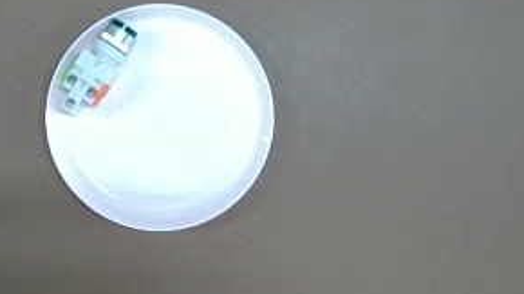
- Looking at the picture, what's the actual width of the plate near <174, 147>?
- around 18.6 cm
